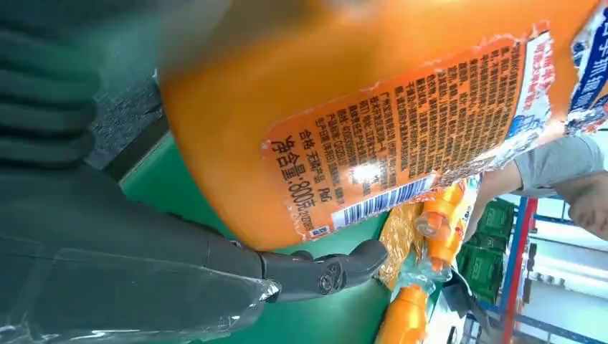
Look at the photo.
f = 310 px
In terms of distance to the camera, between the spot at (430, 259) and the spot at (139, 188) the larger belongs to the spot at (430, 259).
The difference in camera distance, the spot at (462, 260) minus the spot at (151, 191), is 230 centimeters.
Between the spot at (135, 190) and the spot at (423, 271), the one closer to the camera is the spot at (135, 190).
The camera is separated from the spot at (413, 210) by 57 centimeters.
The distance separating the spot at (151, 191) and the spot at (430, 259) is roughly 56 centimeters.
